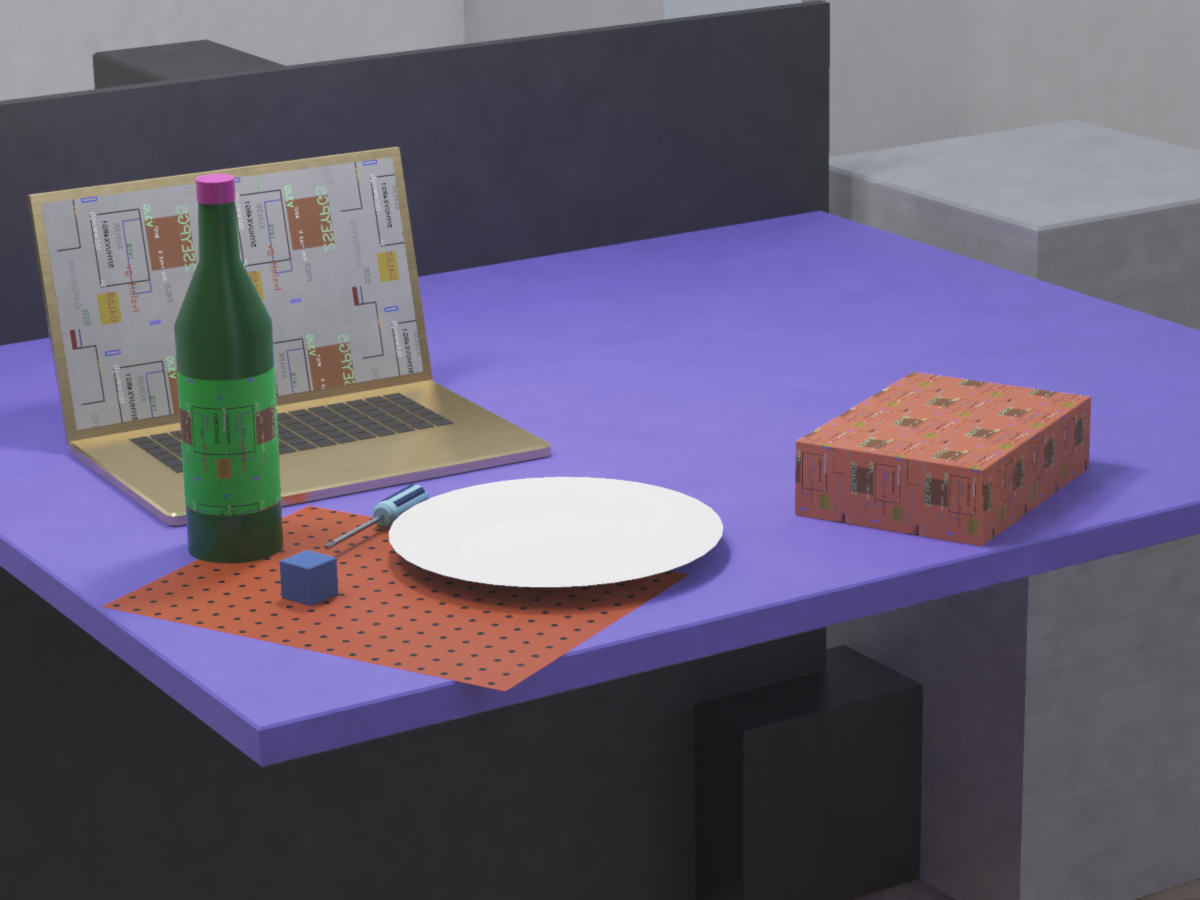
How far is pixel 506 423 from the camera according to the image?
2.69m

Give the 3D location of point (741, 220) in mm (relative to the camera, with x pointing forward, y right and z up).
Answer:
(3451, 161, 261)

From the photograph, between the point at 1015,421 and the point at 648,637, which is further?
the point at 1015,421

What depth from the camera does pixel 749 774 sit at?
352.8 cm

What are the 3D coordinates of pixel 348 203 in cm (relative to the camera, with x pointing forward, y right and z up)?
(278.5, -23.1, 22.6)

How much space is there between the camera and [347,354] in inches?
109.68

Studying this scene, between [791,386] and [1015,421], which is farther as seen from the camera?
[791,386]

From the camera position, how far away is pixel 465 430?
2.67 m

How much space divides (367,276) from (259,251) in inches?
4.27

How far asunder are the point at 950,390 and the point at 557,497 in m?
0.36

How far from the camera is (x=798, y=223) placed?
3449 mm

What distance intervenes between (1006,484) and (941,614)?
117.5 cm

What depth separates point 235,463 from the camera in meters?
2.36

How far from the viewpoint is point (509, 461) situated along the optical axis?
261.3cm

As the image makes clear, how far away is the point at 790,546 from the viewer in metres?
2.40

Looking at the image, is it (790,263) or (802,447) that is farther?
(790,263)

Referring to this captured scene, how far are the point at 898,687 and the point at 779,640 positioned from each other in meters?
0.15
